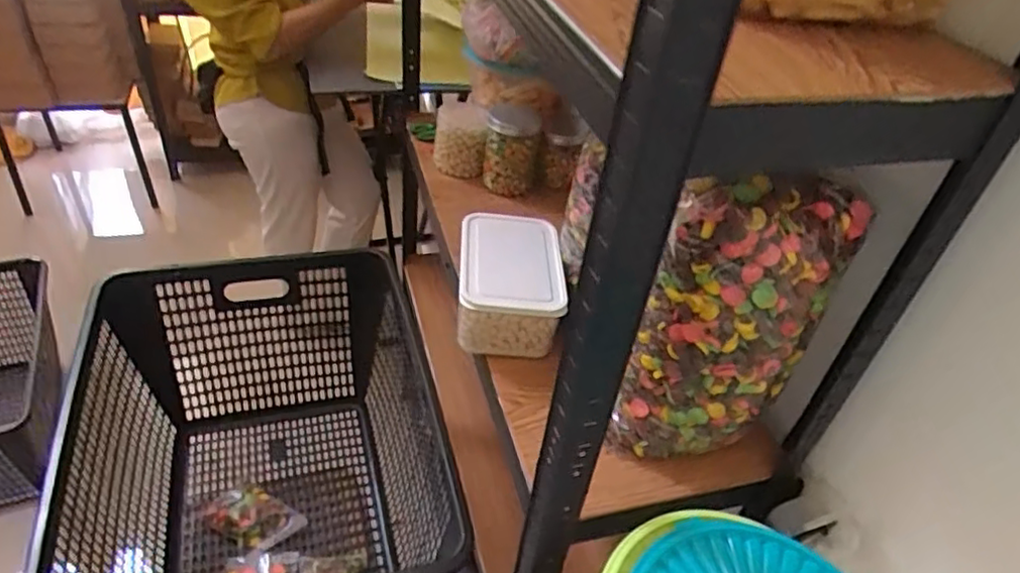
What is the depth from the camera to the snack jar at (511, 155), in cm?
112.1
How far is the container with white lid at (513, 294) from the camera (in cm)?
85.7
